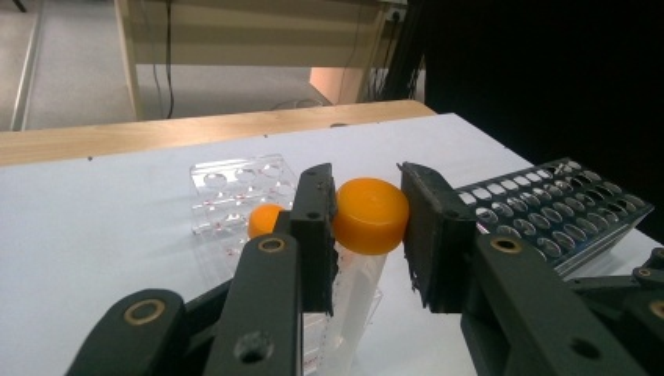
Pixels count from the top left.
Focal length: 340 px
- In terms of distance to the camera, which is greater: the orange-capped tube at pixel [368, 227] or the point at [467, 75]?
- the point at [467, 75]
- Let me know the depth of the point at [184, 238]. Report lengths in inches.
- 11.7 in
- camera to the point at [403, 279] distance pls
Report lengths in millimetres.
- 311 mm
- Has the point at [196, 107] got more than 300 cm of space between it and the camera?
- no
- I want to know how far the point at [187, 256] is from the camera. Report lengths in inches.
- 11.2 in
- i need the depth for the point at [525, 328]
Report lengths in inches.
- 2.0 in
